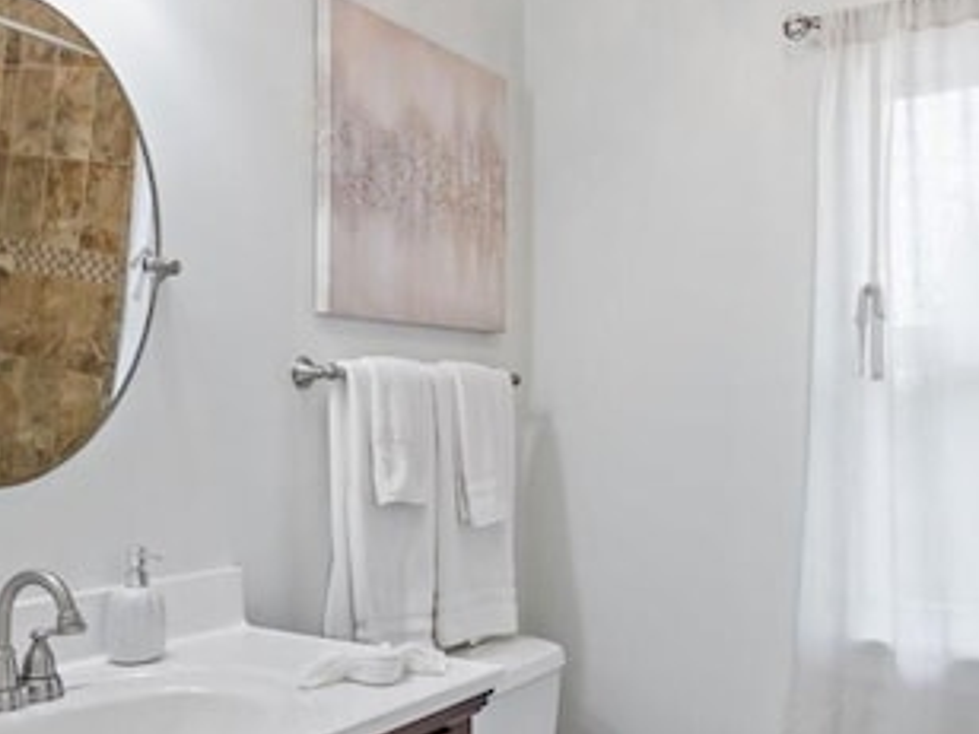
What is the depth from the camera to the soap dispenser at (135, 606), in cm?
141.4
